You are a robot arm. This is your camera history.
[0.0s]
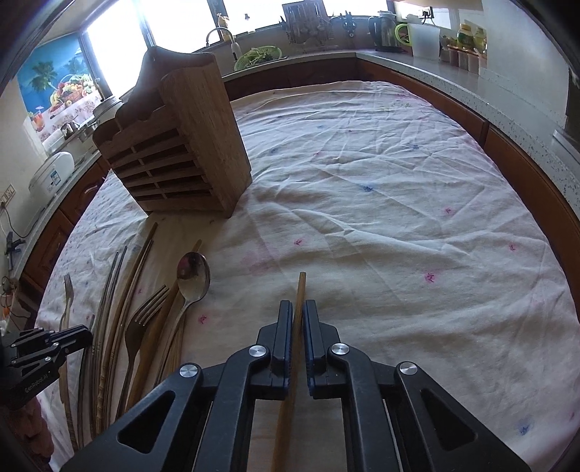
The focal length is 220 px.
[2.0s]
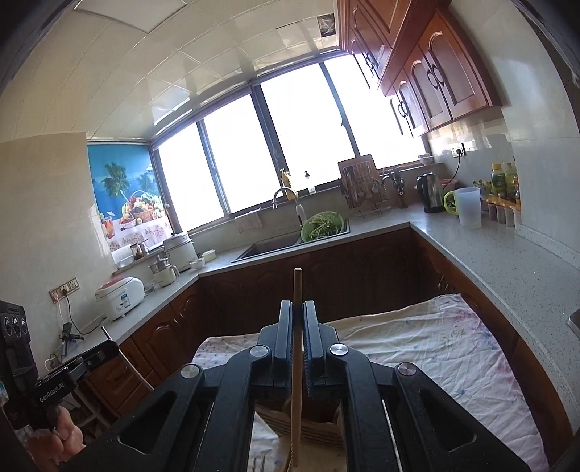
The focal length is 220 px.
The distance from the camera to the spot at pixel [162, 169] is 2100 mm.
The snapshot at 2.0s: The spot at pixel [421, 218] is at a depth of 1068 mm.
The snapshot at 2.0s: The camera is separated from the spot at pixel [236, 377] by 62 mm.
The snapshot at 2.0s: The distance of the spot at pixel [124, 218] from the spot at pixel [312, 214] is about 1687 mm.
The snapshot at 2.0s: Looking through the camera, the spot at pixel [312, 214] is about 1736 mm away.
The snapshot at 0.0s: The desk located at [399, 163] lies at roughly 194 mm from the camera.
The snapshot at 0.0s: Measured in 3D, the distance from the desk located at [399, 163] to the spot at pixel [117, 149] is 284 mm.
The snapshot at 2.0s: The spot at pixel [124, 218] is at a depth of 1581 mm.
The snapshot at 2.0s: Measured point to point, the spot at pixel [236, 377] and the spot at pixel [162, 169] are 2684 mm apart.
